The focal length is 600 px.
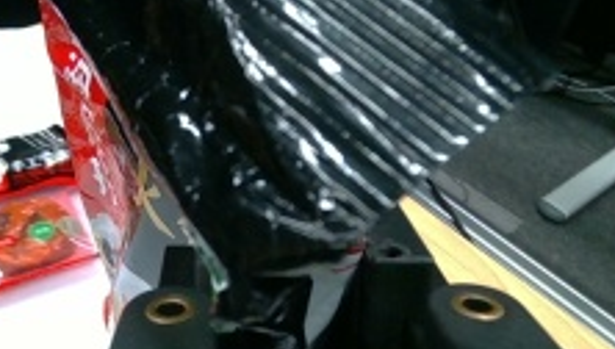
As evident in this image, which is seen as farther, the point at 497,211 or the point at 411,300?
the point at 497,211

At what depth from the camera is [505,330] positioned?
7.0 cm

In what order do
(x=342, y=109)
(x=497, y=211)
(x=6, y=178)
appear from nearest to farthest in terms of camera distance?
(x=342, y=109) → (x=6, y=178) → (x=497, y=211)

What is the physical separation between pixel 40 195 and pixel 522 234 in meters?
1.222

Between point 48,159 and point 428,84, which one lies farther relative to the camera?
point 48,159

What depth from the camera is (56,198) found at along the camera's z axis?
429mm

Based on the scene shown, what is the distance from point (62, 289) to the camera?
0.391 m

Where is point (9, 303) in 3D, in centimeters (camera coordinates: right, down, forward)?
(-19.7, 8.5, 37.7)

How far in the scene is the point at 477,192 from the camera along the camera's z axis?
1.519m

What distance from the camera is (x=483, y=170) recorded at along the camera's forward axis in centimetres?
158.2

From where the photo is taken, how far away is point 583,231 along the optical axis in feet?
4.803

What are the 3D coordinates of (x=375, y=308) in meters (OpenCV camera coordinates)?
(0.008, 0.017, 0.079)

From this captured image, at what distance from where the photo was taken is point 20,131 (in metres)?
0.496

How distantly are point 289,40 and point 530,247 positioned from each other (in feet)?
4.744

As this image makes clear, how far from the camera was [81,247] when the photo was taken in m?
0.399

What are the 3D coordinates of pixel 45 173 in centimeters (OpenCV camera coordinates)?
(-20.4, -0.1, 44.7)

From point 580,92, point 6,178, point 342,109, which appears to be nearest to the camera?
point 342,109

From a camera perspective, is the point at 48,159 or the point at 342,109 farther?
the point at 48,159

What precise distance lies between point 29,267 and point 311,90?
376 mm

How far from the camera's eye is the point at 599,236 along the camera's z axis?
1.455m

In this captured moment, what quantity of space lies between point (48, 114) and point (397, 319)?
505 mm

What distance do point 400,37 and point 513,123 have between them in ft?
5.776
